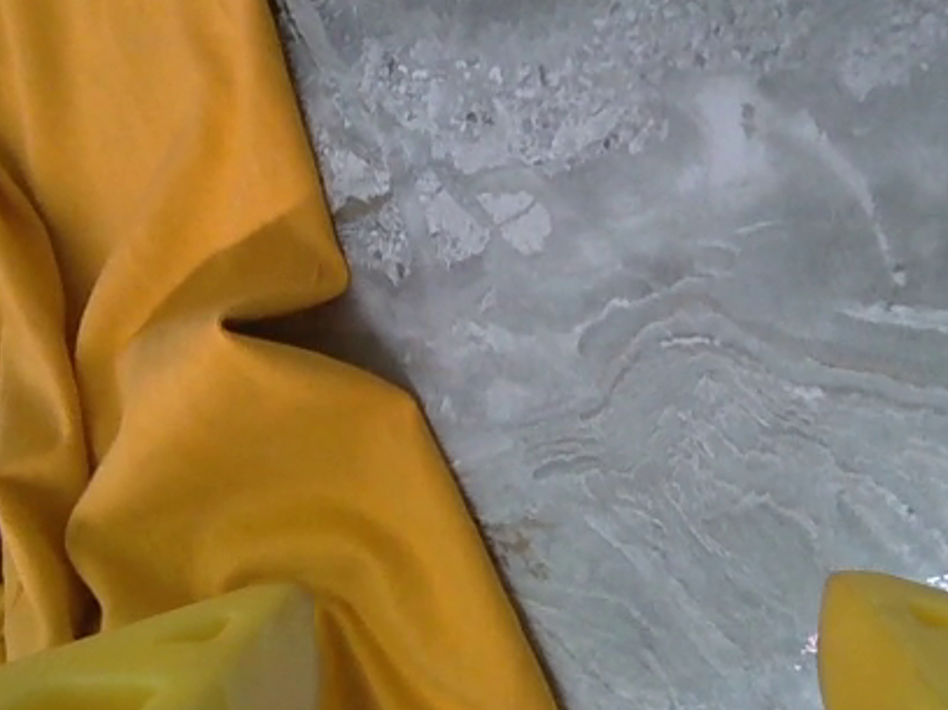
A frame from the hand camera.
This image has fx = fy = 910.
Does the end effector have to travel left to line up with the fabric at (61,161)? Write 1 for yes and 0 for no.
1
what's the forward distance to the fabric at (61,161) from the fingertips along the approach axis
0.17 m.
